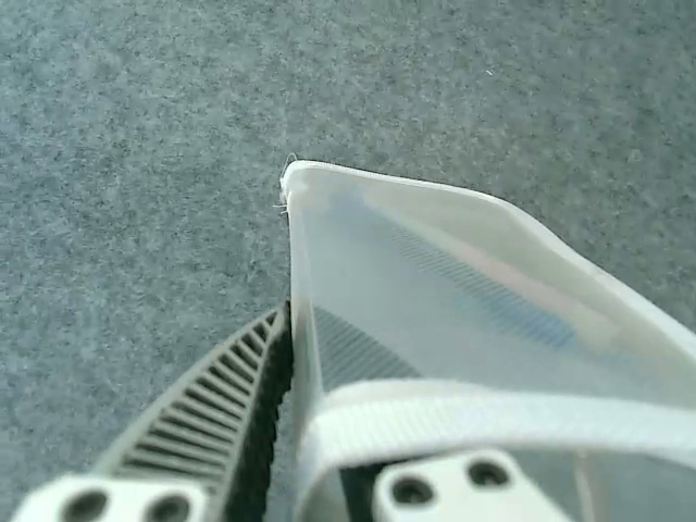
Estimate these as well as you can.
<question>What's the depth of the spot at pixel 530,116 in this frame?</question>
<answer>274 millimeters.</answer>
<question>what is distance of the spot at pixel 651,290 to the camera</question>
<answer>260 millimeters.</answer>
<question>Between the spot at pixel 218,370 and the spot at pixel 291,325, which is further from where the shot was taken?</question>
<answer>The spot at pixel 291,325.</answer>
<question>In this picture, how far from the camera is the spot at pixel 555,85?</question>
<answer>278 millimeters.</answer>
